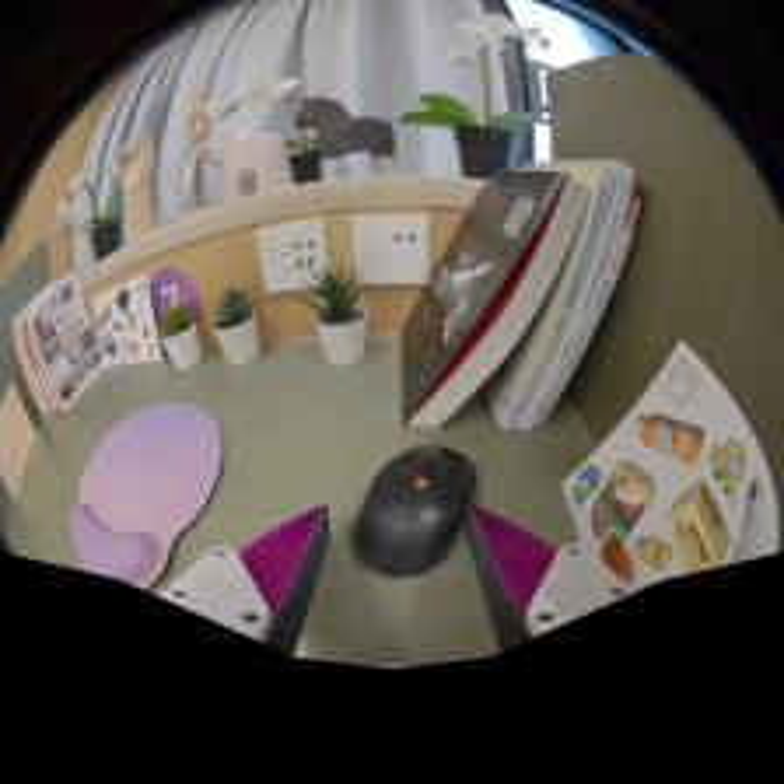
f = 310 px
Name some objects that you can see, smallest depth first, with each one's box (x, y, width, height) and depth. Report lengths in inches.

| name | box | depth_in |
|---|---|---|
| black computer mouse | [354, 444, 122, 134] | 6.4 |
| book | [402, 172, 186, 255] | 8.4 |
| book | [518, 182, 126, 248] | 9.0 |
| book | [483, 161, 133, 269] | 10.0 |
| small potted succulent | [301, 262, 67, 106] | 12.6 |
| white wall socket | [354, 214, 76, 70] | 13.1 |
| white wall socket | [256, 217, 73, 77] | 13.1 |
| small potted succulent | [214, 287, 45, 77] | 13.5 |
| small potted succulent | [158, 304, 45, 67] | 13.6 |

